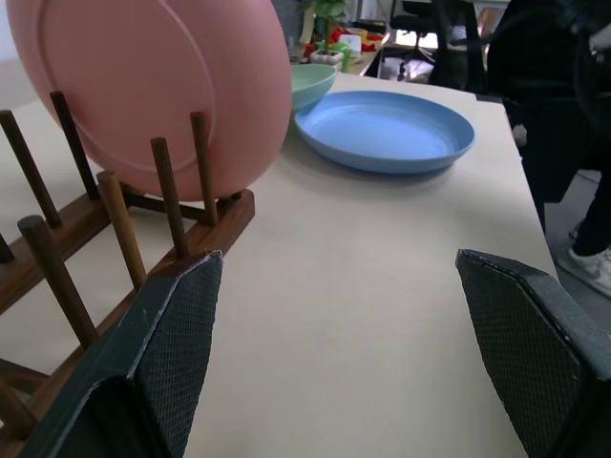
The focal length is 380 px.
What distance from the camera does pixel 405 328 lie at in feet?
0.736

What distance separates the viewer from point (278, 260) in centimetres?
27.1

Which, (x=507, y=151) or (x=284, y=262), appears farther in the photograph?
(x=507, y=151)

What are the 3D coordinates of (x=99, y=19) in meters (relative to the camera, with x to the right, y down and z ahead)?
(-0.116, -0.119, 0.209)

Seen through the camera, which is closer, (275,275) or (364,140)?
(275,275)

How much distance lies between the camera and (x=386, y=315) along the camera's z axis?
9.14 inches

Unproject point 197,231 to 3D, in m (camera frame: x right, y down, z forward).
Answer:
(-0.076, 0.000, 0.265)

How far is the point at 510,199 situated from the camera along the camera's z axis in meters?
0.350

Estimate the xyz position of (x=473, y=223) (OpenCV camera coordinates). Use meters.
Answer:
(0.140, -0.006, 0.316)

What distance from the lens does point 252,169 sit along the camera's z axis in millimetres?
256

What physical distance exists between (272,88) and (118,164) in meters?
0.135

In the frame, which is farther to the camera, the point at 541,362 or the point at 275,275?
the point at 275,275

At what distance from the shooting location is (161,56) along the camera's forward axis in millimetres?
213

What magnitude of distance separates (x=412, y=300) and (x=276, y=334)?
91 millimetres

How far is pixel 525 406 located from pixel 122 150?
274mm

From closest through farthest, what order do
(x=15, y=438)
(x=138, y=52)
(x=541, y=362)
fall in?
(x=541, y=362) < (x=15, y=438) < (x=138, y=52)

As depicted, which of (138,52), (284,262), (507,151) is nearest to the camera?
(138,52)

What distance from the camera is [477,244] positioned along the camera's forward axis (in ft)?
0.961

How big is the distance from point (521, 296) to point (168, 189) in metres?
0.184

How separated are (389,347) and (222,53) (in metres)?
0.186

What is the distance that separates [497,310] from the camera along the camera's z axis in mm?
82

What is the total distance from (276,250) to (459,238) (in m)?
0.145

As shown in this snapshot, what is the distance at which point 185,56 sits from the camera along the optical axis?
208mm
